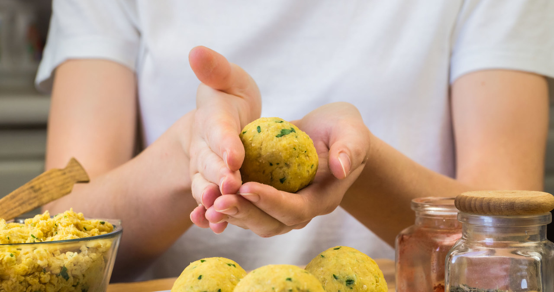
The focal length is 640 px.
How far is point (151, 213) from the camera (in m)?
0.624
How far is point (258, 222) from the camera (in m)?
0.396
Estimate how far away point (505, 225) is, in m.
0.389
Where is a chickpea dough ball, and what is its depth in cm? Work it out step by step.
Position in the image: (278, 154)
Edges: (242, 130), (313, 179)
Apparent span = √((313 − 242)² + (179 − 130)²) = 86 px
Real span ≈ 5.7 cm
Distance from the camera = focal length × real span / apparent span = 640 × 5.7 / 86 = 42.4 cm
